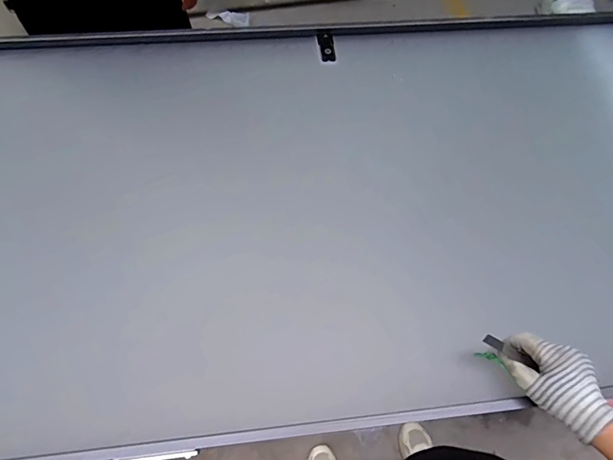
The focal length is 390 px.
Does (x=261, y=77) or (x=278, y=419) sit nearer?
(x=261, y=77)

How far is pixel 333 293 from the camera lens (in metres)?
0.97

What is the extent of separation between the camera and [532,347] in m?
0.47

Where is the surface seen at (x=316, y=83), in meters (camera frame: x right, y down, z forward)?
(0.020, -0.299, 0.796)

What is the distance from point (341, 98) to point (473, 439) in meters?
1.16

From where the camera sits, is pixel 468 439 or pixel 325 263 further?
pixel 468 439

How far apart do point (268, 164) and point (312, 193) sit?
0.12 m

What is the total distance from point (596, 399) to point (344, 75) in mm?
652

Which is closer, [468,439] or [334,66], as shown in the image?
[334,66]

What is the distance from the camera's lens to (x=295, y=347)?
3.166 ft

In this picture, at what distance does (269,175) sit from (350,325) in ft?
1.36

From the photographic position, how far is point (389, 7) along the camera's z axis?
216.6cm

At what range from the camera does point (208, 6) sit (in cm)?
210.8

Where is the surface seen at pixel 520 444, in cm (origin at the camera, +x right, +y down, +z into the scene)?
(66.5, 66.6, 121.3)

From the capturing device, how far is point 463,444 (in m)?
1.28

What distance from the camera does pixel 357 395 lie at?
92.1cm

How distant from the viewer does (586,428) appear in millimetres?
426

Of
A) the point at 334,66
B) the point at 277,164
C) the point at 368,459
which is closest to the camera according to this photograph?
the point at 334,66

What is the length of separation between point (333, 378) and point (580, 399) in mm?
592

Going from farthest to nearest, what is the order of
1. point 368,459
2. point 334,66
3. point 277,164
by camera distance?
point 368,459
point 277,164
point 334,66

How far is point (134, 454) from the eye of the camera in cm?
44.9

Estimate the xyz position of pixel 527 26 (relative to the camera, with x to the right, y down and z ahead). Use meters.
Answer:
(0.427, -0.393, 0.752)

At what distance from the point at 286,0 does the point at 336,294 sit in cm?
175.7
